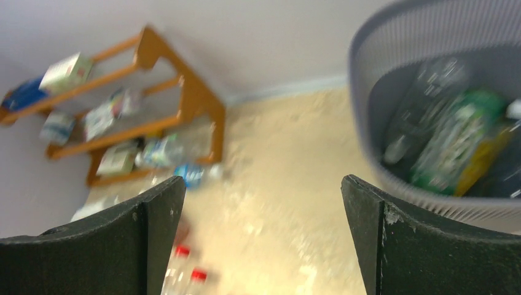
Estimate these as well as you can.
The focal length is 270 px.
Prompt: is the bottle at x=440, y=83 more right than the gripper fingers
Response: yes

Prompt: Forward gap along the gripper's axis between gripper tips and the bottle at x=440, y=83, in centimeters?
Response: Close to 21.5 centimeters.

